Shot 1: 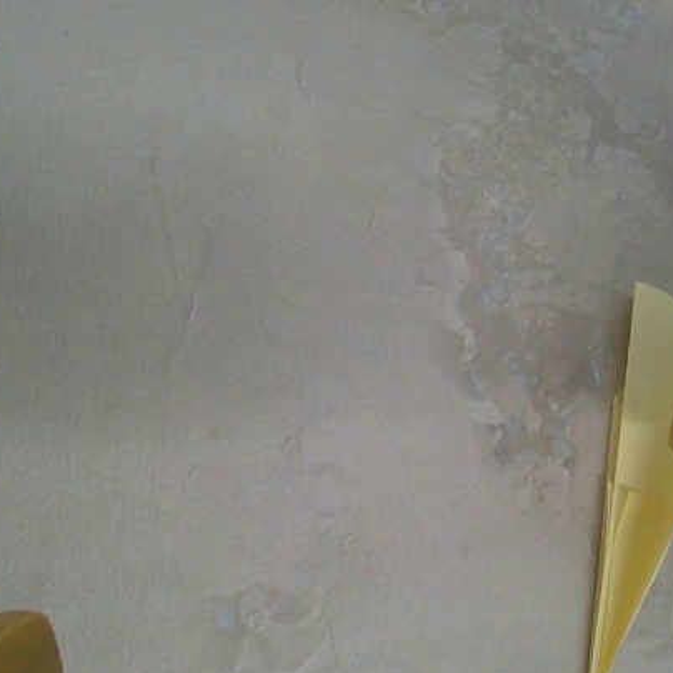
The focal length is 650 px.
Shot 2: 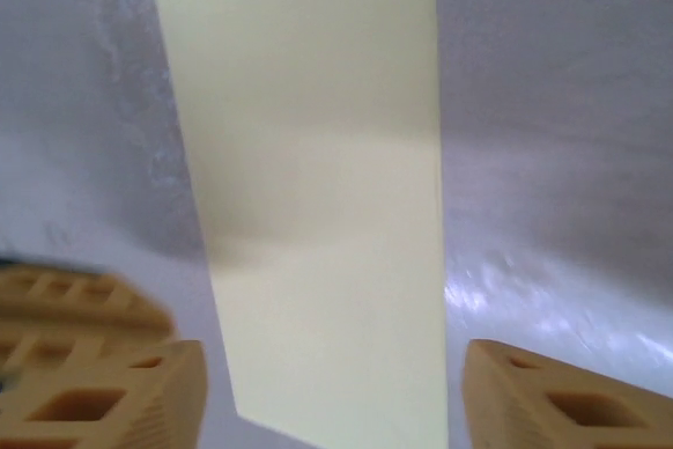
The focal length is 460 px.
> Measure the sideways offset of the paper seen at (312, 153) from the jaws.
0.8 centimeters to the left
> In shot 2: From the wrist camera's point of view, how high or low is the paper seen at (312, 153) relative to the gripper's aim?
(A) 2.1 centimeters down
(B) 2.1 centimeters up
(B) 2.1 centimeters up
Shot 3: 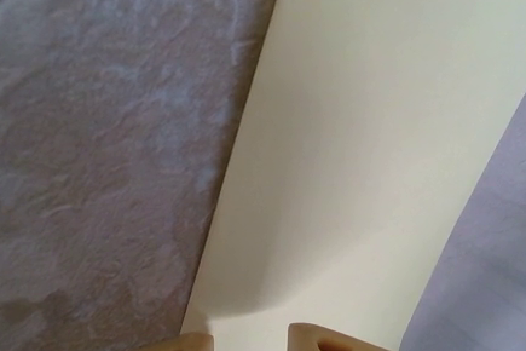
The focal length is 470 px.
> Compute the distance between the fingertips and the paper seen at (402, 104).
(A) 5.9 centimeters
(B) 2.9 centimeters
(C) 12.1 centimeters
(A) 5.9 centimeters
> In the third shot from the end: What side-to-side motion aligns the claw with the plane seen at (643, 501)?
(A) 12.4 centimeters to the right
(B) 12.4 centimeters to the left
(A) 12.4 centimeters to the right
